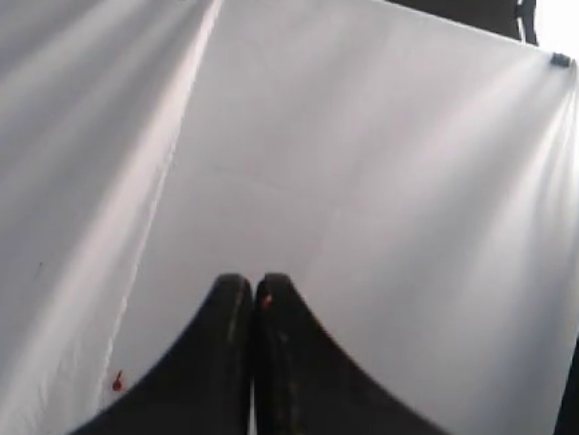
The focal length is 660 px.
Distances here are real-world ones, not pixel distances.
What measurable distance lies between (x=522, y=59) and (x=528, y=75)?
21 millimetres

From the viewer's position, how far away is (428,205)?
769 millimetres

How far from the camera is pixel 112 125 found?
0.714 meters

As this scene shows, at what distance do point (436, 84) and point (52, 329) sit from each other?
1.680 ft

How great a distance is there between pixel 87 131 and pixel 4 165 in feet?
0.320

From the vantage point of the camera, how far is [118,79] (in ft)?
2.369

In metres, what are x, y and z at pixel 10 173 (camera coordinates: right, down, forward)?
(-0.306, -0.048, 0.704)

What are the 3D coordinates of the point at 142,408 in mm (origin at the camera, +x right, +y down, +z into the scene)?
(-16, 21, 73)

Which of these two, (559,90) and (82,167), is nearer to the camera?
(82,167)

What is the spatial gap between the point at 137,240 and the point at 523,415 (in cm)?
45.6

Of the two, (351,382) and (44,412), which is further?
(44,412)

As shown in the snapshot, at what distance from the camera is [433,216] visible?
76.8 cm

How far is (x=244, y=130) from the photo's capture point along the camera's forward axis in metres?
0.758

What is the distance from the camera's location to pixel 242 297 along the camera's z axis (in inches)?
4.16

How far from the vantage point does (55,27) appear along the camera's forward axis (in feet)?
2.370

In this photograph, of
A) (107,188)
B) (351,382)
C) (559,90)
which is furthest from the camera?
(559,90)

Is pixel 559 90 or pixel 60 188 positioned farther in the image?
pixel 559 90

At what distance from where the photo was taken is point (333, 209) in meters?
0.759

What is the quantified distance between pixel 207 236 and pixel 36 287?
190 mm

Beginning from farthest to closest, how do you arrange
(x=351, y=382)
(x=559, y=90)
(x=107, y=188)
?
(x=559, y=90)
(x=107, y=188)
(x=351, y=382)

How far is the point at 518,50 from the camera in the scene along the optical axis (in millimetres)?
801

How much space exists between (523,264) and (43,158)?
54.6 centimetres

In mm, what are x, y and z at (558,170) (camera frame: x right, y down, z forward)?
(310, -56, 792)
